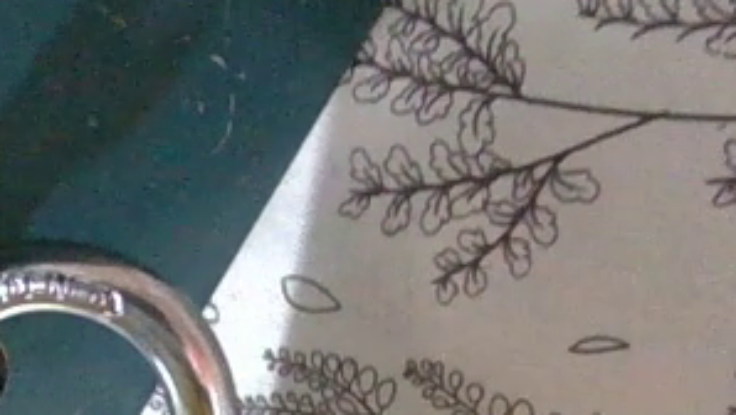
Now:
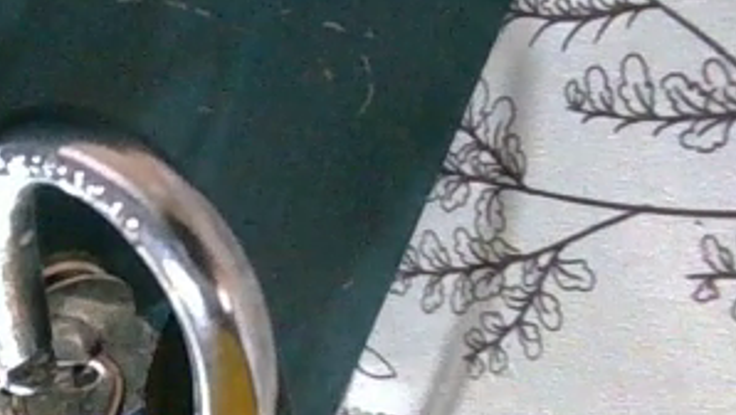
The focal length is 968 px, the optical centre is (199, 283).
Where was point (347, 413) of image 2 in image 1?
[270, 356]
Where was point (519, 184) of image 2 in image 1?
[516, 93]
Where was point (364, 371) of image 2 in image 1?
[297, 306]
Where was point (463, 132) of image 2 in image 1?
[449, 39]
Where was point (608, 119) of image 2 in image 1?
[626, 26]
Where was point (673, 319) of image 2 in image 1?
[687, 226]
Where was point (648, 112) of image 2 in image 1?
[671, 18]
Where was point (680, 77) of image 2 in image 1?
out of view
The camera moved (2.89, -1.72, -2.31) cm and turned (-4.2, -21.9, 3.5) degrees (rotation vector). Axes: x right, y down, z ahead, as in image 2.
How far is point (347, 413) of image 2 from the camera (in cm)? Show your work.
Match in image 1: (270, 356)
Lens distortion: small
Without the rotation = (270, 356) rotated by (4.2, 21.9, -3.5) degrees = (675, 271)
Parallax in x = 675 − 347 = 328 px
Pixels from centre = 675 − 199 = 476 px
Depth = (focal length × move right − pixels from centre × move ahead) ÷ parallax = (968 × 2.89 − 476 × (-2.31)) ÷ 328 = (2797.52 − (-1099.56)) ÷ 328 = 3897.08 ÷ 328 = 11.9 cm
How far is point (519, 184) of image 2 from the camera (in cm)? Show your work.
Match in image 1: (516, 93)
Lens distortion: small
Without the rotation = (516, 93) rotated by (4.2, 21.9, -3.5) degrees = (1006, -76)
Parallax in x = 1006 − 519 = 487 px
Pixels from centre = 1006 − 199 = 807 px
Depth = (focal length × move right − pixels from centre × move ahead) ÷ parallax = (968 × 2.89 − 807 × (-2.31)) ÷ 487 = (2797.52 − (-1864.17)) ÷ 487 = 4661.69 ÷ 487 = 9.6 cm
